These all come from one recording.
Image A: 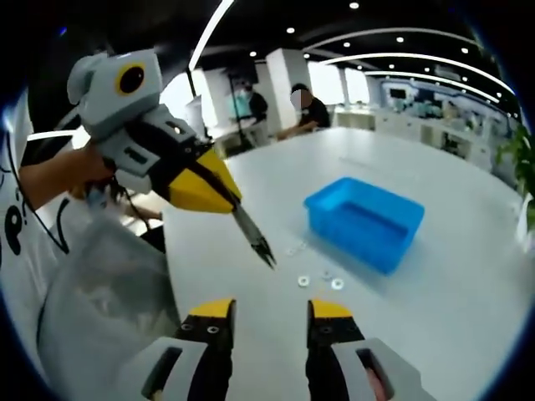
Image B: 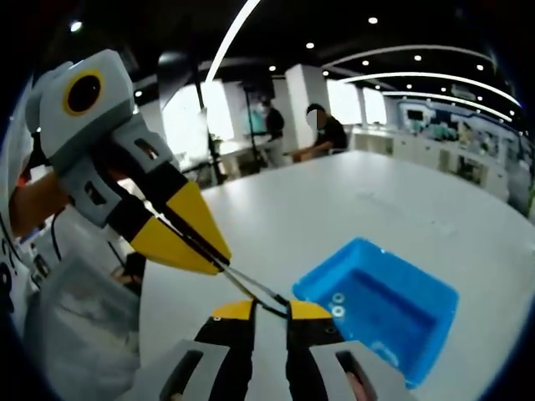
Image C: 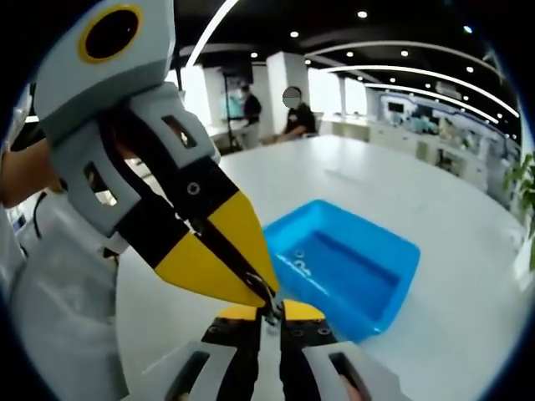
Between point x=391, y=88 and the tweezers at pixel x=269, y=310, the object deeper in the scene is point x=391, y=88.
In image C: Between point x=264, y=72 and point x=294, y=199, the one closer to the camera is point x=294, y=199.
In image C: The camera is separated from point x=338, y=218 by 237 millimeters.
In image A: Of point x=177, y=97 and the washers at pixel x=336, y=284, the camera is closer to the washers at pixel x=336, y=284.
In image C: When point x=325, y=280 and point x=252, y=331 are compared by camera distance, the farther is point x=325, y=280.
